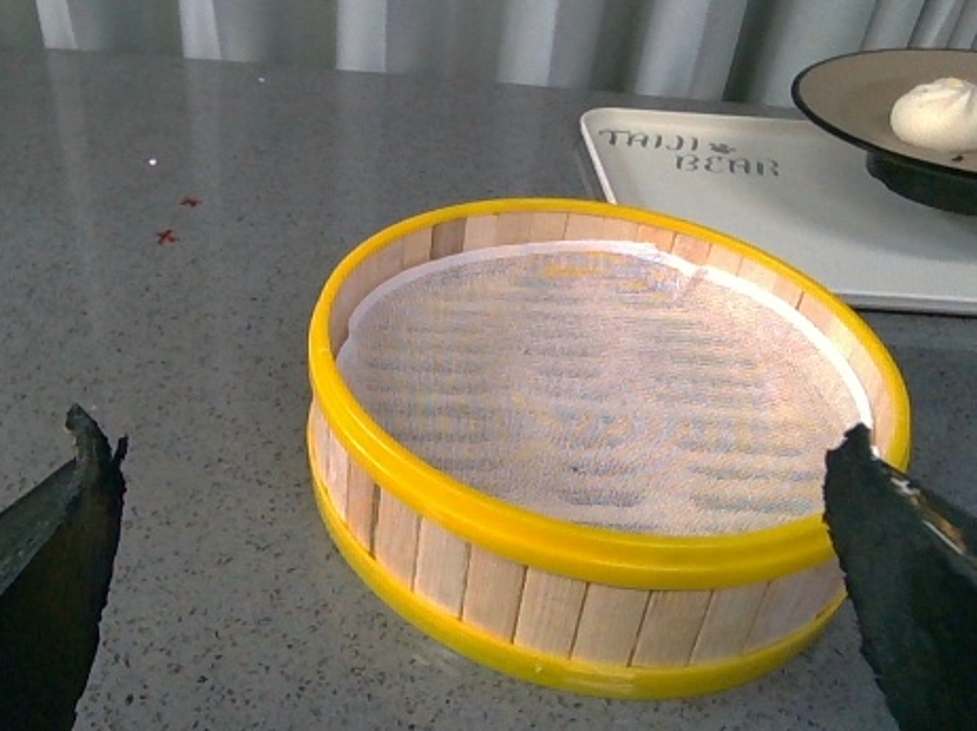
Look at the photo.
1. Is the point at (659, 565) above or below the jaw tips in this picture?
In the picture, the point at (659, 565) is below the jaw tips.
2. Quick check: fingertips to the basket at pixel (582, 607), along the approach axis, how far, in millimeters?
89 millimeters more.
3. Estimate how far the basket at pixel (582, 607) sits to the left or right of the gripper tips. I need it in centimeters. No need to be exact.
Close to 5 centimeters to the right.
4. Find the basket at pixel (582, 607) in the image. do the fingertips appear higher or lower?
The fingertips are higher in the image.
